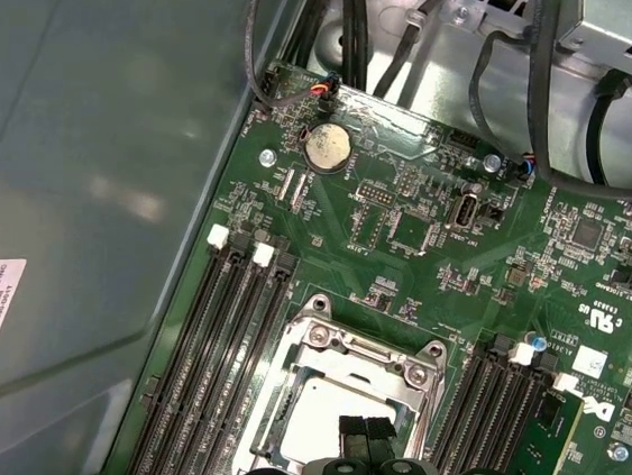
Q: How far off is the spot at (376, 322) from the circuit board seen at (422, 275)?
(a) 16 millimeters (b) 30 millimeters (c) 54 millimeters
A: b
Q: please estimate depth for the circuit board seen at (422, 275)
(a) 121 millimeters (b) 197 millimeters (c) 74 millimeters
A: b
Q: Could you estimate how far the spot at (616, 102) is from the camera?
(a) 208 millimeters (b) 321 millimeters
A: a
